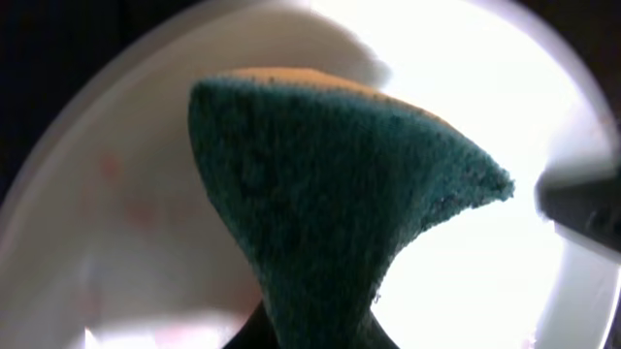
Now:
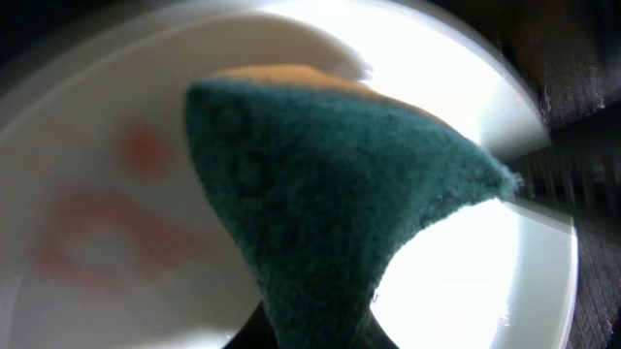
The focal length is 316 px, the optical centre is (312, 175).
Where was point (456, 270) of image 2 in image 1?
[503, 305]
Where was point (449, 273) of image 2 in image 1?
[496, 307]
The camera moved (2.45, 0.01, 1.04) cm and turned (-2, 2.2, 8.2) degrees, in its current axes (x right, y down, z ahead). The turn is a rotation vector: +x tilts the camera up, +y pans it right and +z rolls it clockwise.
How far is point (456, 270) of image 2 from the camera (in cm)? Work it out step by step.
Same point in image 1: (503, 305)
Lens distortion: small
Without the rotation = (503, 305) rotated by (2, -2.2, -8.2) degrees = (500, 263)
Parallax in x = 500 - 456 = 44 px
Pixels from centre = 500 - 312 = 188 px
Depth = (focal length * move right - pixels from centre * move ahead) / parallax = (316 * 2.45 - 188 * 1.04) / 44 = (774.2 - 195.52) / 44 = 578.68 / 44 = 13.2 cm
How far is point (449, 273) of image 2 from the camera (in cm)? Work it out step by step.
Same point in image 1: (496, 307)
Lens distortion: small
Without the rotation = (496, 307) rotated by (2, -2.2, -8.2) degrees = (493, 266)
Parallax in x = 493 - 449 = 44 px
Pixels from centre = 493 - 312 = 181 px
Depth = (focal length * move right - pixels from centre * move ahead) / parallax = (316 * 2.45 - 181 * 1.04) / 44 = (774.2 - 188.24) / 44 = 585.96 / 44 = 13.3 cm
